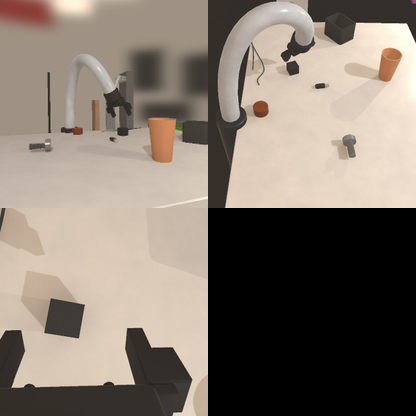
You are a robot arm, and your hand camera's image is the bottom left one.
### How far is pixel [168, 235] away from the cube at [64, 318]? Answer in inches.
approx. 6.6 inches

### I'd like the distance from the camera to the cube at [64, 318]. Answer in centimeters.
approx. 19.7 centimeters

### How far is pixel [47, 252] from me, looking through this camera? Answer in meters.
approx. 0.226 meters

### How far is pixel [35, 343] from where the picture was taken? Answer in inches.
approx. 8.7 inches

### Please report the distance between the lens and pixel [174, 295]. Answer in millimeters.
approx. 262 millimeters

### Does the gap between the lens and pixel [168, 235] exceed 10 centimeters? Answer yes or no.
yes

